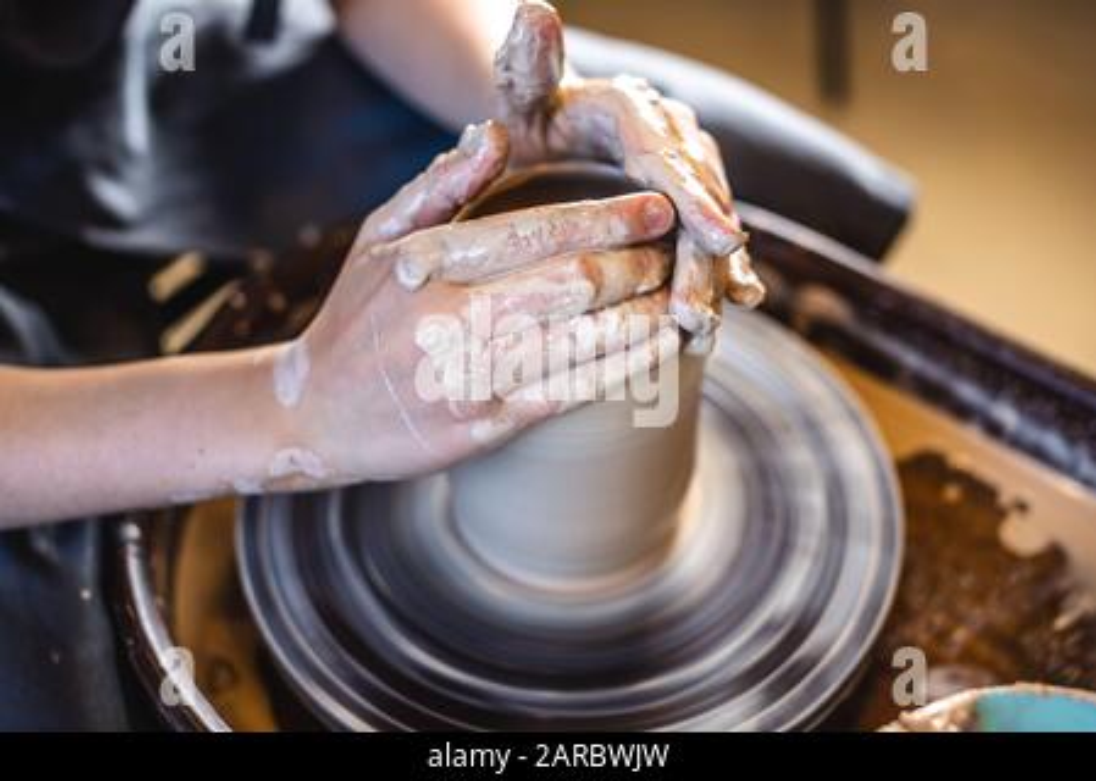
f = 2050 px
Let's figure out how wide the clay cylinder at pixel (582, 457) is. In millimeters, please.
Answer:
84 mm.
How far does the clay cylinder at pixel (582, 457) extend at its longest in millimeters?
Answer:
145 mm.
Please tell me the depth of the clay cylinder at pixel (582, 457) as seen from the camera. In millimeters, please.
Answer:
691 mm.
